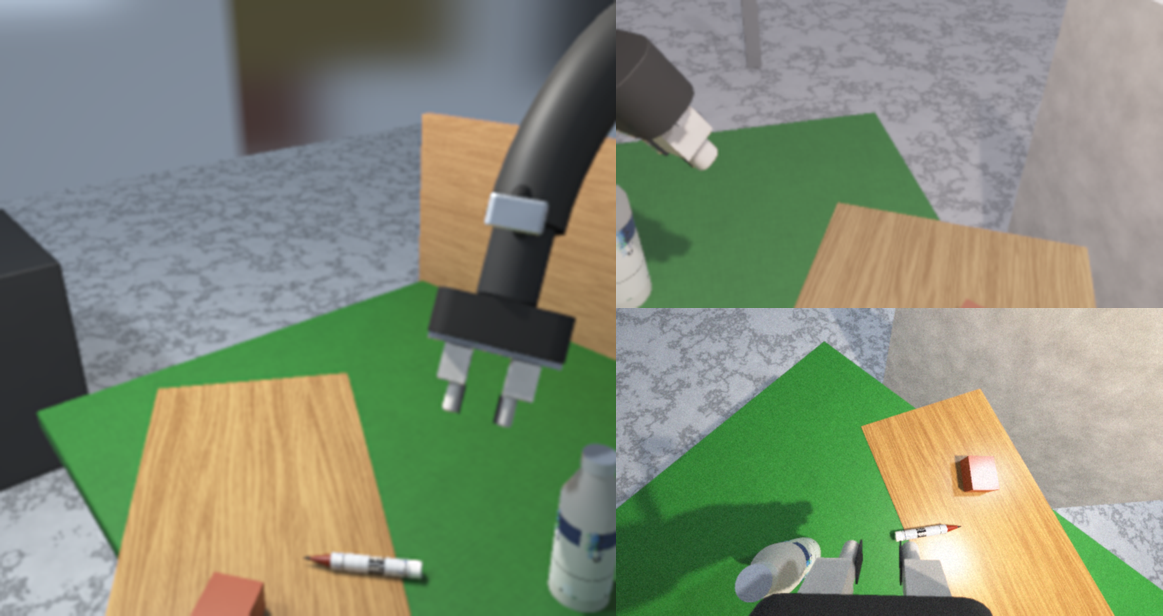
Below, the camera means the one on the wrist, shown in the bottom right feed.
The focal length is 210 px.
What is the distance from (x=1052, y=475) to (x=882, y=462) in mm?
741

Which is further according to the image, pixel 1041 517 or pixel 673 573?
pixel 1041 517

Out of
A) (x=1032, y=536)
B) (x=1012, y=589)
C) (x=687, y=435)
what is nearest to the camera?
(x=1012, y=589)

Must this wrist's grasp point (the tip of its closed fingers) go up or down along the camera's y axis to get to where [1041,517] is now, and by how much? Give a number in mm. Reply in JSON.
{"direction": "down", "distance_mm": 39}

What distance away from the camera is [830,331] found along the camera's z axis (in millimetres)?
1226

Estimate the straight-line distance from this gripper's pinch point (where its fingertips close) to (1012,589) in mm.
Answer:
338

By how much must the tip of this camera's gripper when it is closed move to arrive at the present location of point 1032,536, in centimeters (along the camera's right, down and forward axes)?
(28.3, 7.4, 23.1)

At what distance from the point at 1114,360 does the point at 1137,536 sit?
1272 millimetres

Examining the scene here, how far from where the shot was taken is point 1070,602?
37.0cm

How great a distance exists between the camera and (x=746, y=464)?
0.363m

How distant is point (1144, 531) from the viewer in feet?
3.716

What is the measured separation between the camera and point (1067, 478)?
74.5 centimetres

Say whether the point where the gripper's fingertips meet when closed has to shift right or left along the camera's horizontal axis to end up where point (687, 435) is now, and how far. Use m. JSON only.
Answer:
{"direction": "left", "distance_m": 0.923}

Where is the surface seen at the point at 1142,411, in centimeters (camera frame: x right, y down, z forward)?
(57.7, -11.6, 46.7)

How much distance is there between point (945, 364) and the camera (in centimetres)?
69.4

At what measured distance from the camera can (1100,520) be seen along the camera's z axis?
111.4 cm

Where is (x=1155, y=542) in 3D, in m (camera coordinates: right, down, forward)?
(1.458, 0.438, 1.124)

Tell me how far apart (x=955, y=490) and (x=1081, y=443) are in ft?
1.661

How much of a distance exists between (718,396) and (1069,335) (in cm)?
136.8

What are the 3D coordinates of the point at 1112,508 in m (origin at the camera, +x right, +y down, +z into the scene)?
(1.251, 0.256, 1.148)

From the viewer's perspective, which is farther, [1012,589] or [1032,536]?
[1032,536]

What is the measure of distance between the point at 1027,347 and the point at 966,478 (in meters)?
0.389

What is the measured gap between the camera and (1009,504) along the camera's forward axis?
409 millimetres

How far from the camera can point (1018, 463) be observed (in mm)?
438

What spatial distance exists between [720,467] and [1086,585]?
0.699 metres

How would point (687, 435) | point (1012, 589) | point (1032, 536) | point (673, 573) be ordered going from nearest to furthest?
point (673, 573) → point (1012, 589) → point (1032, 536) → point (687, 435)

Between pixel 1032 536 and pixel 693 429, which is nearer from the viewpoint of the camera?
pixel 1032 536
